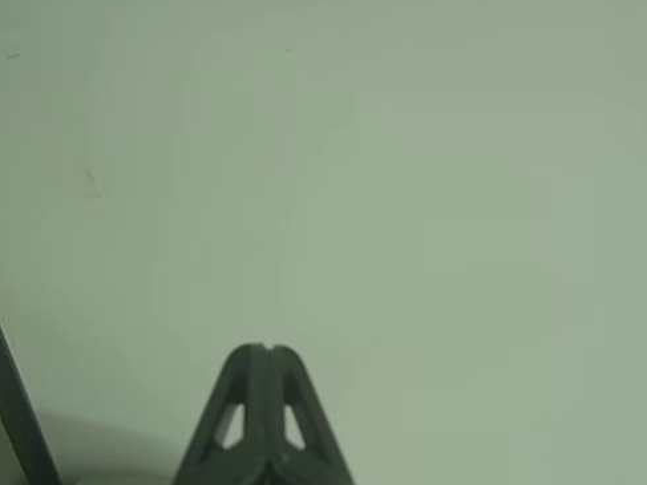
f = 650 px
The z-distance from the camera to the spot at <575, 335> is 69.1 cm.
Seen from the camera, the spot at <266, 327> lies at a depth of 70.3 cm.
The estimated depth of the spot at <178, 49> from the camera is 60.0 cm.
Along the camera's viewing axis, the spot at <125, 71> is 60.6 cm out.
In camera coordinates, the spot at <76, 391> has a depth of 74.0 cm.
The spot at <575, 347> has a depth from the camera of 69.7 cm.
